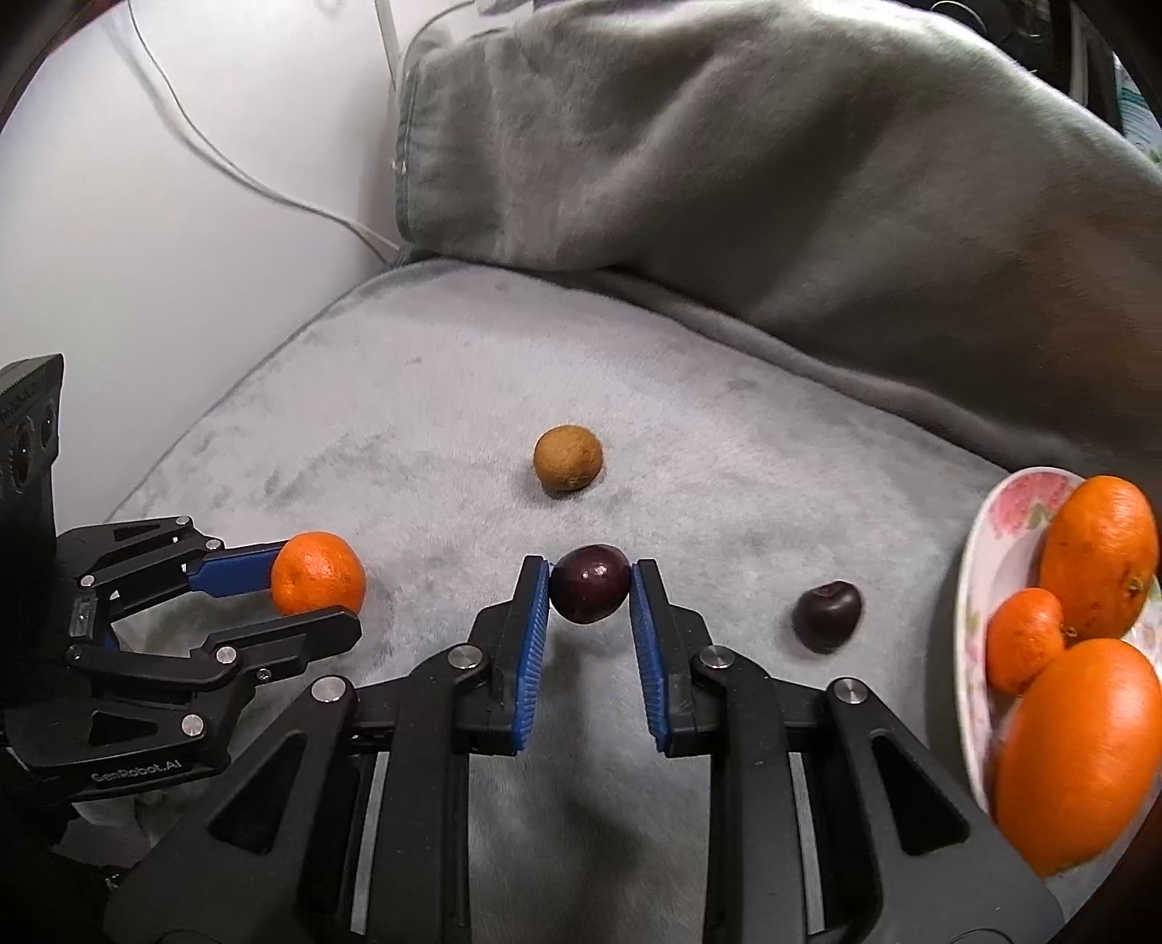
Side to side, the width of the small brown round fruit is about 1.1 inches.
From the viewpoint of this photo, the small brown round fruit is 6.9 inches away.
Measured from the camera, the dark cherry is 4.4 inches away.
